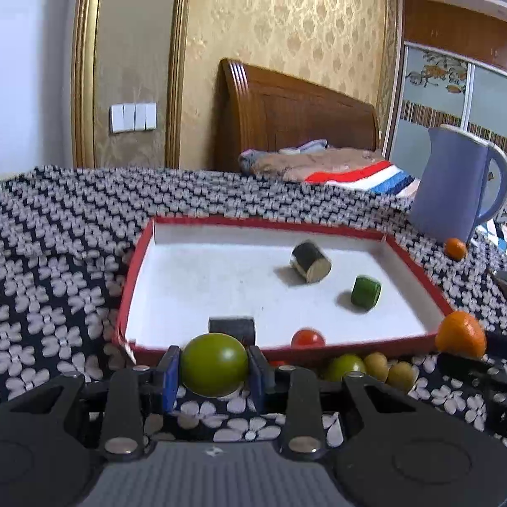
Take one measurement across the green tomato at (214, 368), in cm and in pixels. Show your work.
Real size: about 3.0 cm
Edge pixels: (214, 332), (214, 397)
Size in the image = 397 - 332 = 65 px
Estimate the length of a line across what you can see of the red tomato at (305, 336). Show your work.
Real size: about 2.5 cm
Edge pixels: (292, 336), (324, 338)
Size in the image = sqrt((324 - 292)^2 + (338 - 336)^2) = 32 px
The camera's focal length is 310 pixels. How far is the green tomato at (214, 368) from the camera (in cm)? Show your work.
Distance = focal length * real size / size in the image = 310 * 3.0 / 65 = 14.3 cm
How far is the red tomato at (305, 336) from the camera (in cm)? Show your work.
Distance = focal length * real size / size in the image = 310 * 2.5 / 32 = 24.2 cm
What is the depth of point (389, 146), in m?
2.819
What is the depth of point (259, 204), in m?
0.526
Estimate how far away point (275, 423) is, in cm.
17.7
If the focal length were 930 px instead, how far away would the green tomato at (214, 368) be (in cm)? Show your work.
Distance = focal length * real size / size in the image = 930 * 3.0 / 65 = 42.9 cm
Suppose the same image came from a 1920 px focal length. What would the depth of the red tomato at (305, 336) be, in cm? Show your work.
Distance = focal length * real size / size in the image = 1920 * 2.5 / 32 = 150.0 cm
